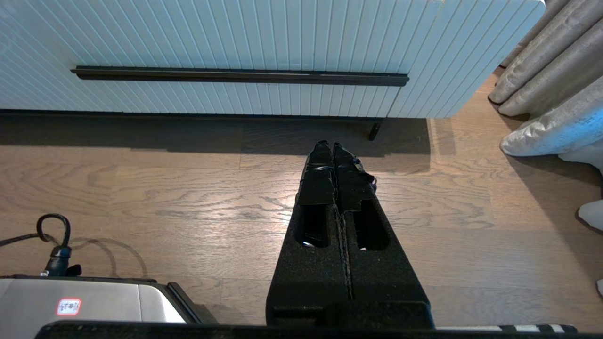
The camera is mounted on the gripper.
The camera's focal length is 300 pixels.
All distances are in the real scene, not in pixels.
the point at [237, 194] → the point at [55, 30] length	17.5 in
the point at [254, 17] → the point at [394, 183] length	19.5 in
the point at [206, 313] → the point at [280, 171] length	14.0 in
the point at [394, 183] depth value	29.3 in
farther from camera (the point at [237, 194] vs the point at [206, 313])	The point at [237, 194]
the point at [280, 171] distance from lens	29.9 in
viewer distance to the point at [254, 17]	17.2 in
